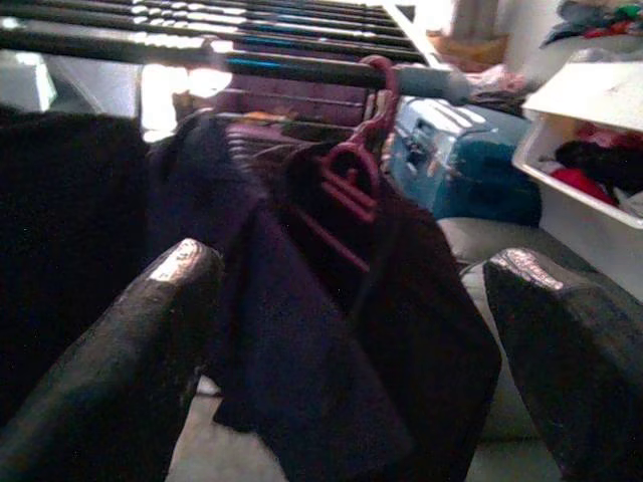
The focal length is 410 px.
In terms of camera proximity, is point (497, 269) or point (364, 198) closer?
point (497, 269)

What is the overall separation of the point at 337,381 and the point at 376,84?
0.691 feet

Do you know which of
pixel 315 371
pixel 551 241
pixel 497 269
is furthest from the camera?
pixel 551 241

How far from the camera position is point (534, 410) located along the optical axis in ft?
0.266

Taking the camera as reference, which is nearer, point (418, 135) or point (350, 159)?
point (350, 159)

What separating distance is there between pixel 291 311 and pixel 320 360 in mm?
34

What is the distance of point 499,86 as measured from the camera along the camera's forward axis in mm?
1184

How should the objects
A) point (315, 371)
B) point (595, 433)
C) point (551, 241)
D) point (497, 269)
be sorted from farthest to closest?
point (551, 241) > point (315, 371) > point (497, 269) > point (595, 433)

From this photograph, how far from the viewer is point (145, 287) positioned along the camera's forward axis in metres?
0.074

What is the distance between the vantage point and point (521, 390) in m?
0.084

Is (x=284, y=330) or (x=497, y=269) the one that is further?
(x=284, y=330)

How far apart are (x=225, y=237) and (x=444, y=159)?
67.0 cm

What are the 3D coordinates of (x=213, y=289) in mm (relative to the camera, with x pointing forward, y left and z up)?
(89, 24, -12)

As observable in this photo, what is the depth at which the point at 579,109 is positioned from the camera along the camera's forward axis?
0.632 metres

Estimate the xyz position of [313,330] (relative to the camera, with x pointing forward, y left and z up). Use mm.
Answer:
(244, 5, -57)

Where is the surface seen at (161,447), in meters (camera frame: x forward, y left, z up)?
(0.069, 0.027, -0.036)

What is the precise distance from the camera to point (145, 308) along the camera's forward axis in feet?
0.223

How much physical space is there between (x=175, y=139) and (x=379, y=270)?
0.549 ft

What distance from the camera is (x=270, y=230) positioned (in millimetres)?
258

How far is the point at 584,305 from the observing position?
7.0cm

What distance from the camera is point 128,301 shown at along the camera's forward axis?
71 mm

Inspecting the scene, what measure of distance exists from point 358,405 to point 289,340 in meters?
0.056
